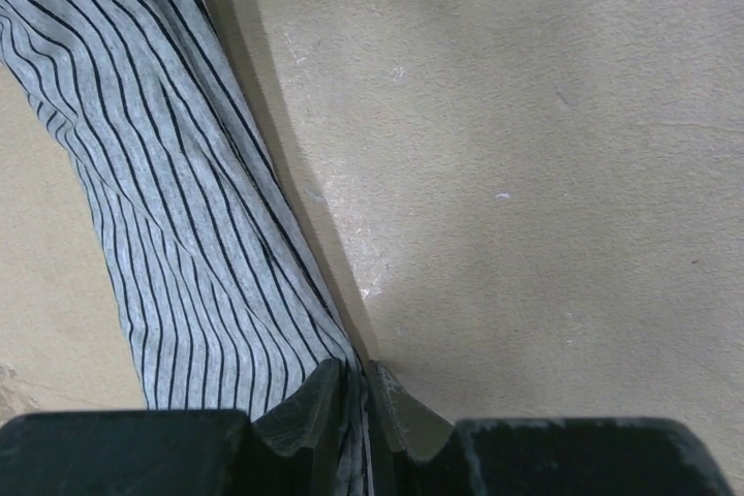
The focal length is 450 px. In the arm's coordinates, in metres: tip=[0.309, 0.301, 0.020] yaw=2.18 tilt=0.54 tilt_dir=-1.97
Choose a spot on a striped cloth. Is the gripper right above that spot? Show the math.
Striped cloth: at (116, 62)
Where the gripper would land: (360, 352)
Error right in the picture ≈ -0.075 m
Error up in the picture ≈ 0.094 m
Picture right, in the arm's axes = (cos(yaw), sin(yaw)) = (cos(2.18), sin(2.18)) = (-0.572, 0.820)
Picture up, in the arm's axes = (-sin(yaw), cos(yaw)) = (-0.820, -0.572)
Move = error right · picture right + error up · picture up = -0.075 · (-0.572, 0.820) + 0.094 · (-0.820, -0.572) = (-0.034, -0.115) m
Target = tip + move = (0.309, 0.301) + (-0.034, -0.115) = (0.275, 0.186) m
Distance to move = √((-0.034)² + (-0.115)²) = 0.120 m
Lined up (within 0.02 m)? 0.120 ≥ 0.02, so no
